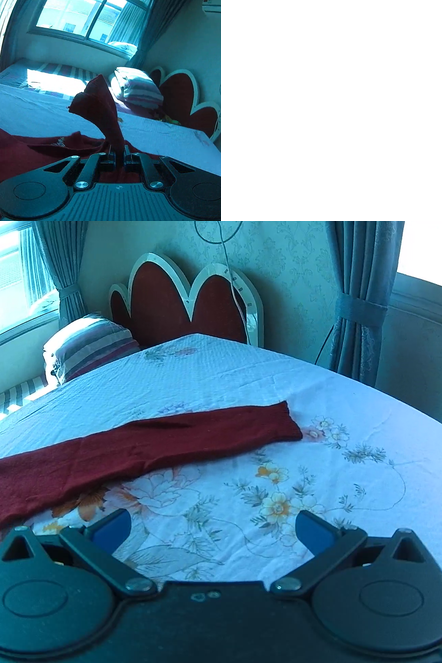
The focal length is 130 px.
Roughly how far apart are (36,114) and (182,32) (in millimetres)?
1998

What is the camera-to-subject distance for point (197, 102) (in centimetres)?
105.9

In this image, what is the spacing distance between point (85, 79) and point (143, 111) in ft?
2.442

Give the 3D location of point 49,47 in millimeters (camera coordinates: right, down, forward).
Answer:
(-805, -817, 1376)

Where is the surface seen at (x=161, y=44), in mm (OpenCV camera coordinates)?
(749, -1011, 1625)

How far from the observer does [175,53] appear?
1.494 meters

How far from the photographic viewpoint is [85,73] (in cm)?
158.4

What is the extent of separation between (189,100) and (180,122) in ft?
0.829

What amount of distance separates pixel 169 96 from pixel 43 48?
172.0 cm

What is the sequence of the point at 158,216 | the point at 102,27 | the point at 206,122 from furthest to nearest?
the point at 102,27, the point at 206,122, the point at 158,216

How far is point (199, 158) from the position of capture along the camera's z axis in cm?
36.4

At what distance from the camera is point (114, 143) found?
4.37 inches

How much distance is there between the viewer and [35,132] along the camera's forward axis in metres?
0.220

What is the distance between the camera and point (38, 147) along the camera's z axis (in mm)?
190

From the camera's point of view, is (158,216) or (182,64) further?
(182,64)

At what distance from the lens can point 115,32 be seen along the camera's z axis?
2087 millimetres

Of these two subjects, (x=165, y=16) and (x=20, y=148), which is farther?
(x=165, y=16)

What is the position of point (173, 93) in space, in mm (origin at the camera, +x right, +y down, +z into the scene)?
(742, -210, 1378)

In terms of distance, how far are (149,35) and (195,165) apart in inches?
68.55

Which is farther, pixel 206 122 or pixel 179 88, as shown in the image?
pixel 179 88

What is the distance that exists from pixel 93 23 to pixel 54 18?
568mm

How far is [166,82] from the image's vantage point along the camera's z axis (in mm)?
1512

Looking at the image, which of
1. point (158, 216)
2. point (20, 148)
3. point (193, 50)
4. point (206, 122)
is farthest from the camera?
point (193, 50)
